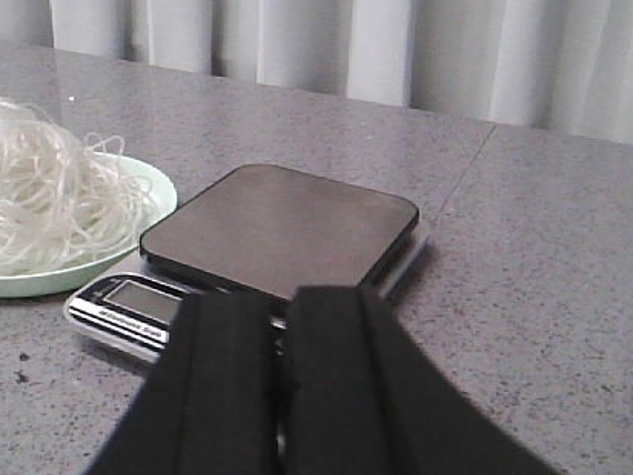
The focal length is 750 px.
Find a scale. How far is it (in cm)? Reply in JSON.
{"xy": [274, 231], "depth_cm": 46.5}
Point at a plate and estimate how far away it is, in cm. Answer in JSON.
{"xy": [31, 285], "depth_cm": 44.4}
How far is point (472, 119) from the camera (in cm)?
75.3
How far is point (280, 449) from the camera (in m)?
0.080
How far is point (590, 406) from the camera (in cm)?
38.1
